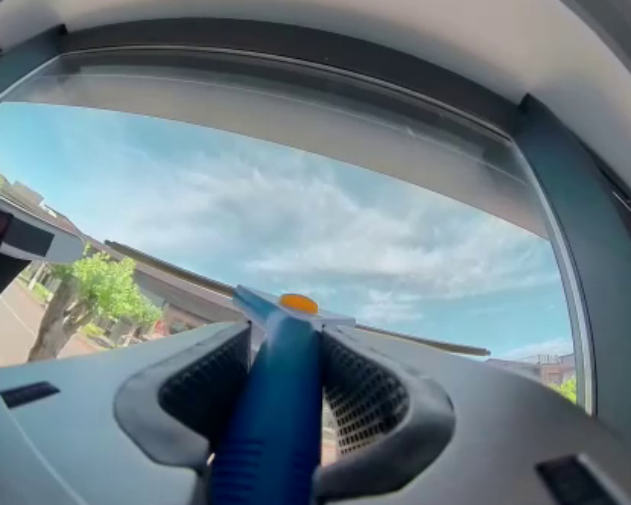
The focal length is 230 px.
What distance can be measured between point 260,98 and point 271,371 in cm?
69.6

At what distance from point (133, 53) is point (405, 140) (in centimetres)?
89.3

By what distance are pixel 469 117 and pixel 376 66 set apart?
26.3cm

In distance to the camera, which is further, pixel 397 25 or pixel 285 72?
pixel 285 72

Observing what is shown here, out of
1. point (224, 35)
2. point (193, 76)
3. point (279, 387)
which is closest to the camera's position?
point (279, 387)

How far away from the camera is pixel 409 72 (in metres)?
0.429

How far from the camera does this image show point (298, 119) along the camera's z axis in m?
0.583

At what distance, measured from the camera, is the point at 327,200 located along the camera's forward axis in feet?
2.264

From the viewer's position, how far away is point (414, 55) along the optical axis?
0.410 meters

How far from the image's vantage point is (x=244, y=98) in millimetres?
560

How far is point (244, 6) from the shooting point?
35.5cm

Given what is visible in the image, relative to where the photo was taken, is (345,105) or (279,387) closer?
(279,387)

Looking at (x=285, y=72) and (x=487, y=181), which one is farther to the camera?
(x=487, y=181)

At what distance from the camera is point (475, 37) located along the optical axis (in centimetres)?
33.1

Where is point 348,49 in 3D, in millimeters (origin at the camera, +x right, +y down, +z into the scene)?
(92, -467, 417)

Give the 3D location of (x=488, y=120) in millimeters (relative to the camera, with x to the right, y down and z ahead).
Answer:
(447, -309, 457)

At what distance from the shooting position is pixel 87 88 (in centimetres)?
51.4

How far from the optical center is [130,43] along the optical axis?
1.299 feet

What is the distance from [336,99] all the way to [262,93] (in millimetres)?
220

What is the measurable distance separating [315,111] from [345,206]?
0.293 metres

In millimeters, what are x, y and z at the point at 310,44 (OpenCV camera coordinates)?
(2, -485, 415)

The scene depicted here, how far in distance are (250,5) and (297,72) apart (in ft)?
0.700

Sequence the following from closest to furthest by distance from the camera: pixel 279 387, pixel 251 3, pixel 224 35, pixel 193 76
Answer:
pixel 279 387 < pixel 251 3 < pixel 224 35 < pixel 193 76
